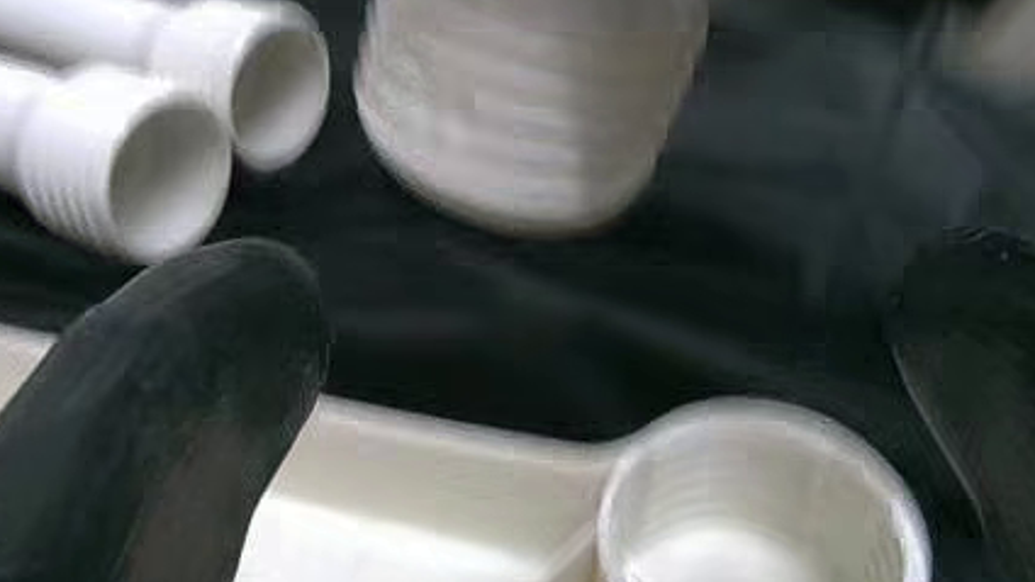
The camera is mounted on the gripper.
Input: Sweeping upward from the bottom border of the picture, would the tube be reached after the round corner socket? Answer in JSON.
Output: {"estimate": "yes"}
Input: If you convert top-origin pixel y to y-up coordinates using y' = height - y, which has the smaller y', the tube or the round corner socket? Answer in JSON.
Output: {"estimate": "the round corner socket"}
Input: Would turning the camera left swing it away from or toward the round corner socket? Answer in JSON.
Output: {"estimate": "toward"}
Input: Suppose two grippers wait at opposite side edges of the image. Which one, right or left, has the longer reach to the tube? Answer in JSON.
Output: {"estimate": "right"}
